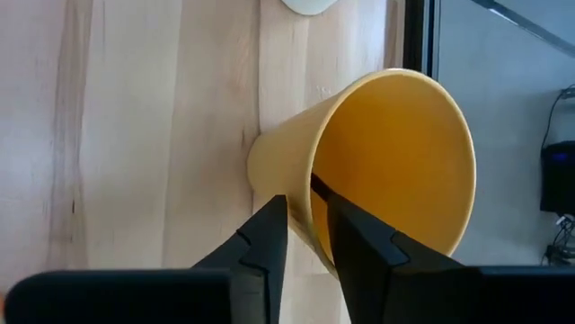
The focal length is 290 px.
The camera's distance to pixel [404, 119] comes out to 5.2 in.
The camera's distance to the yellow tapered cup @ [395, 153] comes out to 5.7 in.
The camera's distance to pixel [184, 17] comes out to 6.8 in.
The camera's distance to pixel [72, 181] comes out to 5.9 in.
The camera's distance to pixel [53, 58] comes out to 5.7 in.
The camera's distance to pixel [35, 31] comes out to 5.6 in.
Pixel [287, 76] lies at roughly 8.0 in from the camera.
